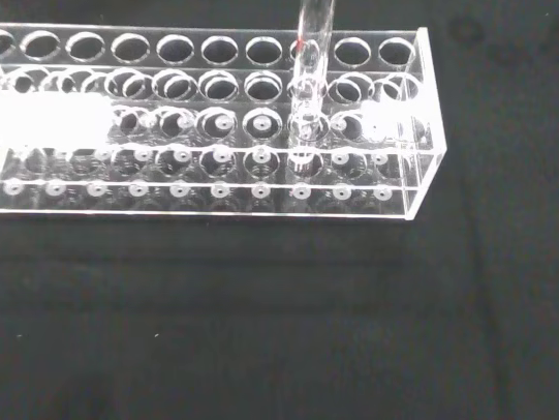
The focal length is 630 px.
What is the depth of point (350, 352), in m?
0.324
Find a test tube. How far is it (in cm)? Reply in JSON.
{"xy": [317, 22], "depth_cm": 29.0}
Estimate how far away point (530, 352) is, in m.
0.326
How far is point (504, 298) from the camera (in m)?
0.341
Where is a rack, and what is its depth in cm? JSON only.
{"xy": [189, 145], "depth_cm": 33.3}
